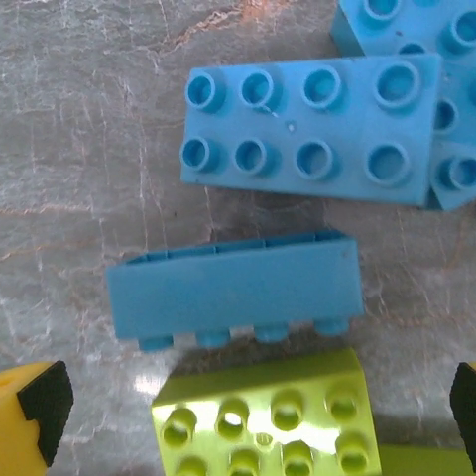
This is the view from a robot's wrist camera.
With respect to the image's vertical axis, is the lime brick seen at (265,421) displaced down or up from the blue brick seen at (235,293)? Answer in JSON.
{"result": "down"}
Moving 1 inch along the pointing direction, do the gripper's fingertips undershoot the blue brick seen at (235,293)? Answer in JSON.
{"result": false}
